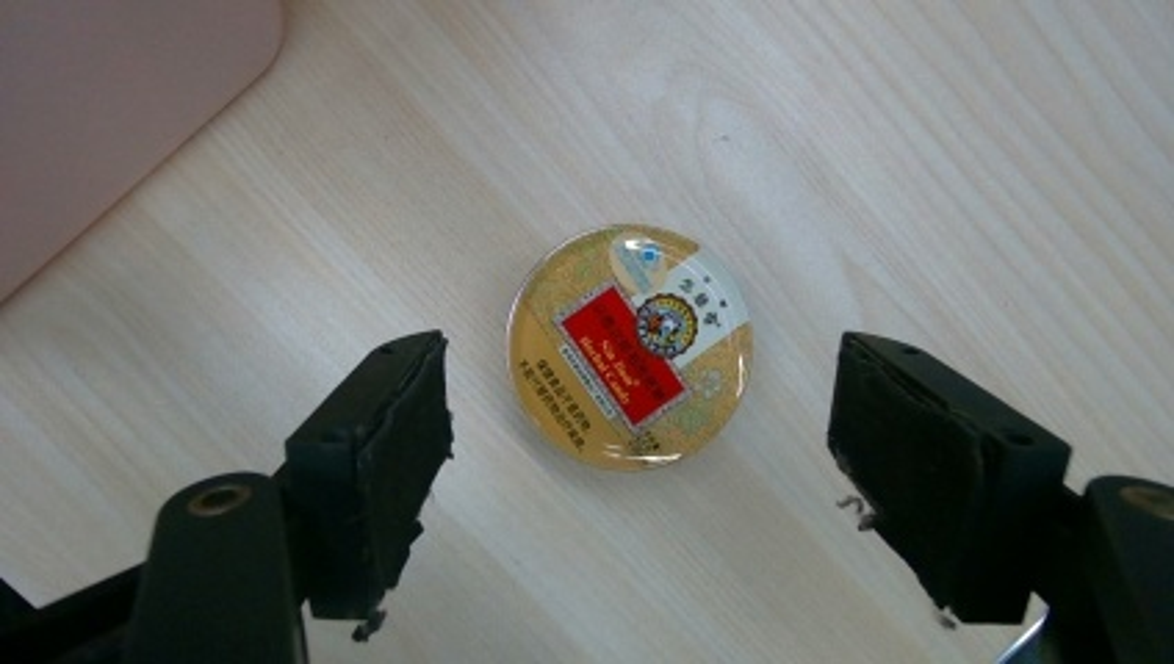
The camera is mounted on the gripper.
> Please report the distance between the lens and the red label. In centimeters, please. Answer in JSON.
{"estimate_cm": 16.9}
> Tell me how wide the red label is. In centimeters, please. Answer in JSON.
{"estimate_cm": 1.6}
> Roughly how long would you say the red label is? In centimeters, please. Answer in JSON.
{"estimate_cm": 3.6}
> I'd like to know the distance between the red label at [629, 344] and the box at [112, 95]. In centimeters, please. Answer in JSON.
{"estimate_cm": 14.6}
